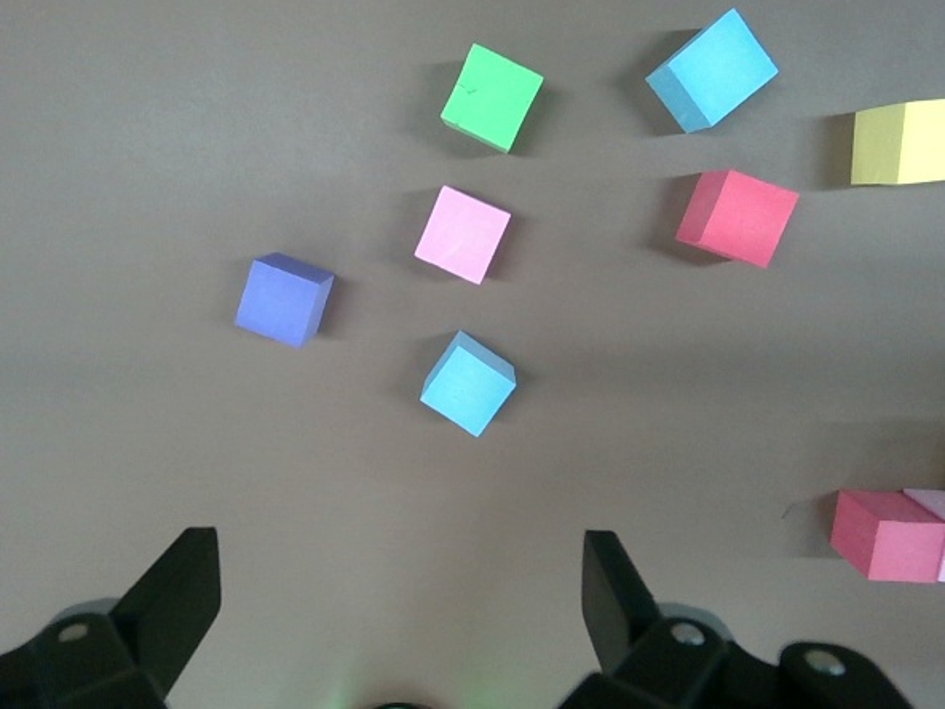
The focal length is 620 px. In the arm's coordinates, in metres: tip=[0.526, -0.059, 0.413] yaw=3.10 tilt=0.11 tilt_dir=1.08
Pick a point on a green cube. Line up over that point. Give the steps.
Green cube: pixel (490, 96)
Spot straight below the gripper: (450, 313)
Error right in the image ≈ 0.036 m
Error up in the image ≈ 0.180 m
Image right, in the arm's axes = (cos(yaw), sin(yaw)) = (cos(3.10), sin(3.10)) = (-0.999, 0.042)
Image up, in the arm's axes = (-sin(yaw), cos(yaw)) = (-0.042, -0.999)
Move = error right * image right + error up * image up = 0.036 * (-0.999, 0.042) + 0.180 * (-0.042, -0.999) = (-0.044, -0.178) m
New position = tip + move = (0.526, -0.059) + (-0.044, -0.178) = (0.482, -0.237) m
Distance to move = sqrt((-0.044)^2 + (-0.178)^2) = 0.183 m
Lined up before the move (within 0.02 m)? 0.183 >= 0.02, so no
